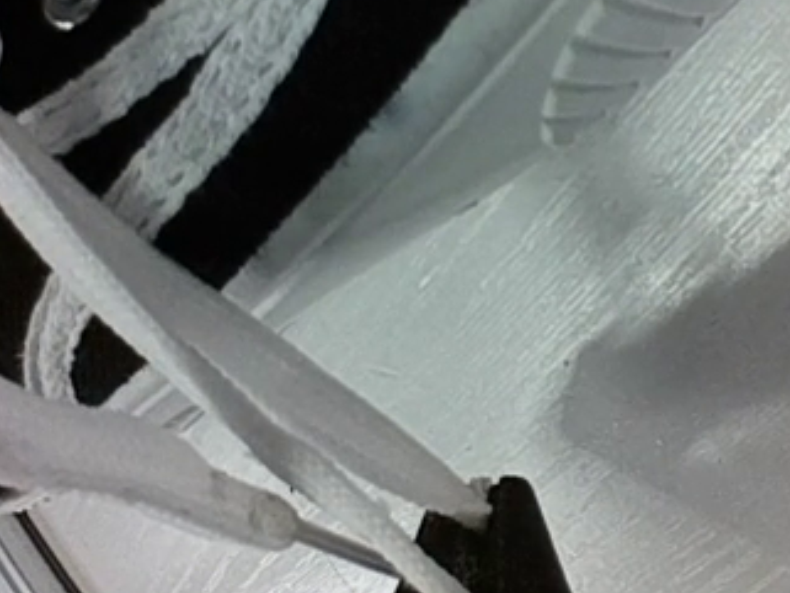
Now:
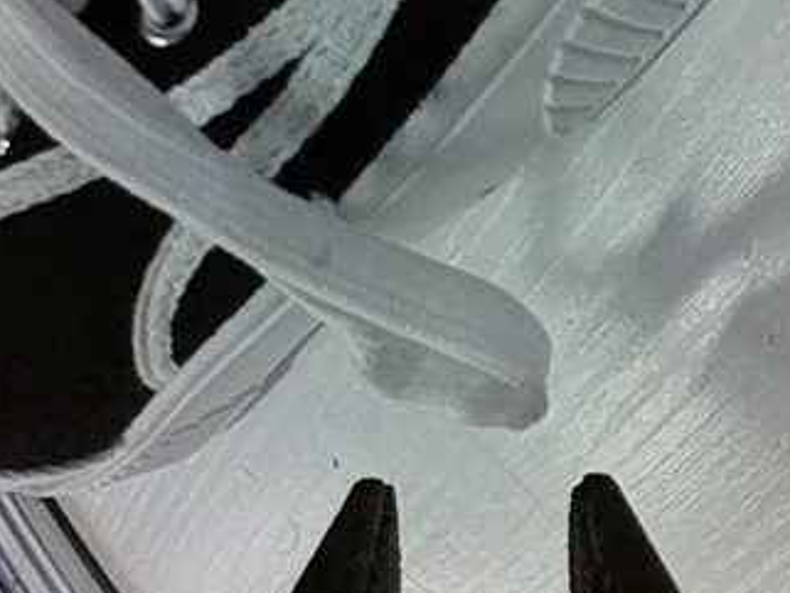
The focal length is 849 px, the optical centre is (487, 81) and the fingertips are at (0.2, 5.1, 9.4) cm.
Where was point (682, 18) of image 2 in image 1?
out of view
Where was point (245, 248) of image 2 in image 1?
[121, 323]
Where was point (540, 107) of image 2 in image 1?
[537, 119]
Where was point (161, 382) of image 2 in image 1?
[67, 430]
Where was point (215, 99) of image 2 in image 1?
[110, 101]
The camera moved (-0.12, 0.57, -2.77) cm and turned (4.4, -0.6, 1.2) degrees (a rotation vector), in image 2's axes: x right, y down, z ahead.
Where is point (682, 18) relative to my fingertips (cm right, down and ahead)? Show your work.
Match in image 1: out of view, so can't triangulate
Depth by eye ≈ 10.7 cm
Right of the camera = (x − centre x) × depth ÷ focal length = (682 − 487) × 10.7 ÷ 849 = 2.5 cm
Down from the camera = (y − centre y) × depth ÷ focal length = (18 − 81) × 10.7 ÷ 849 = -0.8 cm
From the fingertips = (right, down, depth) − fingertips = (2.5, -0.8, 10.7) − (0.2, 5.1, 9.4) = (2.3, -5.9, 1.3) cm
Would closing now pinch that exact spot? no
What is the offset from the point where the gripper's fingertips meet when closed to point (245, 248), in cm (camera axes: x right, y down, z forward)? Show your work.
Match in image 1: (121, 323)
Lens distortion: large, but it mostly cancels out here
Without the rotation = (121, 323) rotated by (-4.4, 0.6, -1.2) degrees = (128, 402)
Parallax in y = 402 − 248 = 154 px
Pixels from centre = 402 − 81 = 321 px
Depth = (focal length × move down − pixels from centre × move ahead) ÷ parallax = (849 × 0.57 − 321 × (-2.77)) ÷ 154 = (483.93 − (-889.17)) ÷ 154 = 1373.1 ÷ 154 = 8.9 cm
Right of the camera = (x − centre x) × depth ÷ focal length = (245 − 487) × 8.9 ÷ 849 = -2.5 cm
Down from the camera = (y − centre y) × depth ÷ focal length = (248 − 81) × 8.9 ÷ 849 = 1.8 cm
From the fingertips = (right, down, depth) − fingertips = (-2.5, 1.8, 8.9) − (0.2, 5.1, 9.4) = (-2.7, -3.3, -0.5) cm
Would closing now pinch that exact spot? no
